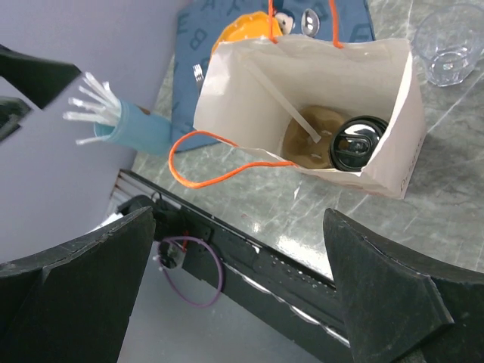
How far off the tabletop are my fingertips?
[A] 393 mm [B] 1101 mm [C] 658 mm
A
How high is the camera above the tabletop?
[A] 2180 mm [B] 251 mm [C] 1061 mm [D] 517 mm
D
